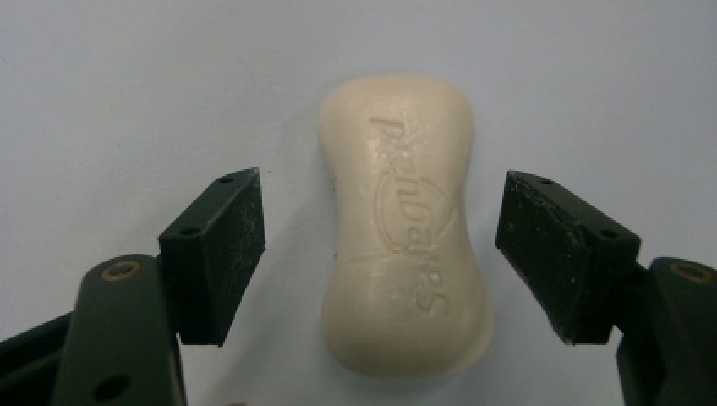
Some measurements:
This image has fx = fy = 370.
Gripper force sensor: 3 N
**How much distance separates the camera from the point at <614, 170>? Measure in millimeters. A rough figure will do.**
145 mm

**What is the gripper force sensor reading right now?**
The gripper force sensor reads 3 N.

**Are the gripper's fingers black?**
Yes, the gripper's fingers are black.

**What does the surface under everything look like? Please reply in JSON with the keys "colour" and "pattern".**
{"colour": "pale grey-white", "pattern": "plain"}

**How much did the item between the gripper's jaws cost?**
The photo doesn't show a price, so I can't tell what it cost.

